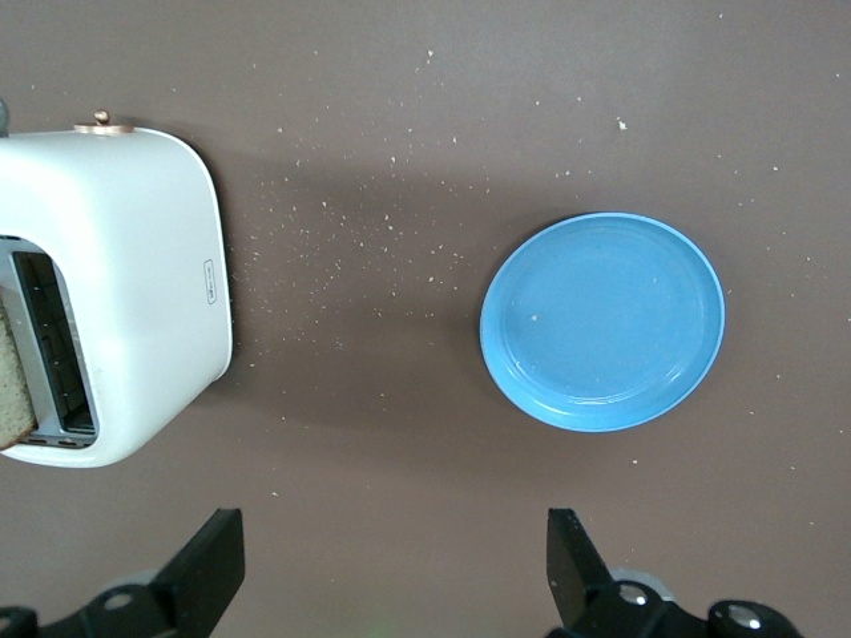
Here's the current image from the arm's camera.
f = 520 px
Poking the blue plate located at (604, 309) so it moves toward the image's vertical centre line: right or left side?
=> right
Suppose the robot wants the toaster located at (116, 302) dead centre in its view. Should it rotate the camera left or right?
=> left
